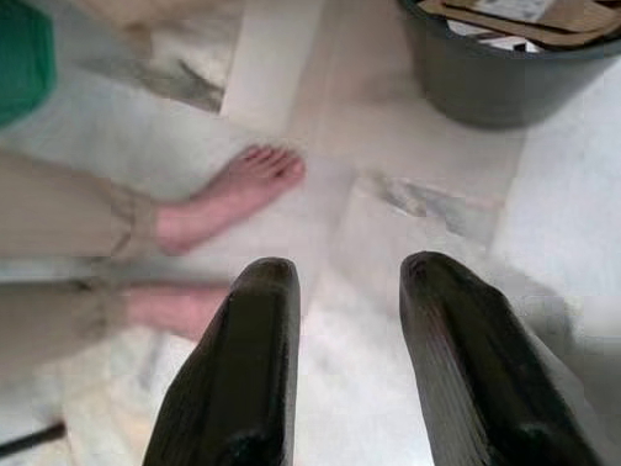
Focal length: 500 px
### how much deeper in the frame is the point at [320, 375] than the point at [433, 22]
27.1 centimetres.

### Would the point at [349, 19] be farther from the viewpoint than the point at [25, 106]? Write 1 for yes and 0 for no.
0

### Say the depth of the point at [365, 323].
Somewhere near 66.7 centimetres.

### distance from camera to the point at [424, 217]?
Estimated at 66.2 centimetres.

### what is distance of the point at [244, 224] to the camera
It's roughly 72.4 centimetres from the lens.

### The point at [433, 22] is how far from the point at [244, 224]?
The distance is about 40.8 centimetres.

